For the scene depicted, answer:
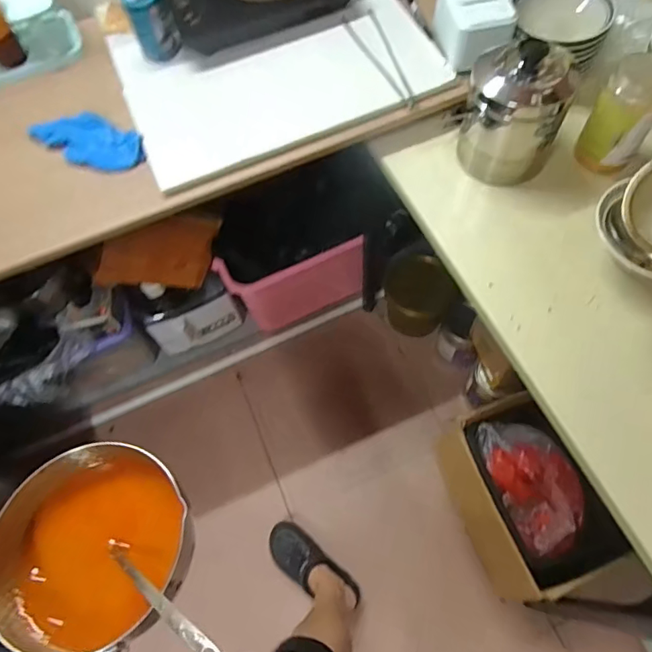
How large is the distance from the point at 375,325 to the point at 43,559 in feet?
3.843

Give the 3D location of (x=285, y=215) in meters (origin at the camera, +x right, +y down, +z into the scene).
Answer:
(-0.110, -0.301, 1.355)

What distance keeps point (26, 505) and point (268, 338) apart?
1110mm

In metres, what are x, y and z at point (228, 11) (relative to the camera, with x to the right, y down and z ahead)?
(-0.186, -0.602, 0.945)

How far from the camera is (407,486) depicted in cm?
135.2

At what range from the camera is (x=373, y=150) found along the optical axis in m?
0.927

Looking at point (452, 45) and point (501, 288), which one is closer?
point (501, 288)

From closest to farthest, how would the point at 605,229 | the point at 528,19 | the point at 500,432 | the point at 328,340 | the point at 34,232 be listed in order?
the point at 605,229 < the point at 528,19 < the point at 500,432 < the point at 34,232 < the point at 328,340

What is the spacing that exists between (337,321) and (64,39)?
3.263 feet

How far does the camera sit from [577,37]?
34.53 inches

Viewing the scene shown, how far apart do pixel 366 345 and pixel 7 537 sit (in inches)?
45.68

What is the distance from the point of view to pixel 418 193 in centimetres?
85.8

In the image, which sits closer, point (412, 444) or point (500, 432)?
point (500, 432)

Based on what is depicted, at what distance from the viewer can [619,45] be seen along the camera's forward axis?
2.925 feet

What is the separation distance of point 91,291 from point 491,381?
106.9 cm

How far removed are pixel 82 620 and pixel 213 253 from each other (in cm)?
91.7

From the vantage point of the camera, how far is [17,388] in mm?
1258

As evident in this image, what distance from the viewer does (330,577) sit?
117.0 cm

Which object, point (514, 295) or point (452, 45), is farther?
point (452, 45)

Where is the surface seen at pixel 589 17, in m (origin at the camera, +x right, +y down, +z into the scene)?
(0.465, -0.543, 0.872)

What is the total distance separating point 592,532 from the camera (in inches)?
39.54

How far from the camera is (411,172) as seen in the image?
0.881 m

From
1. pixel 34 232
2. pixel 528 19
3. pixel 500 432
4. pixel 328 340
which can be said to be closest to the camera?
pixel 528 19
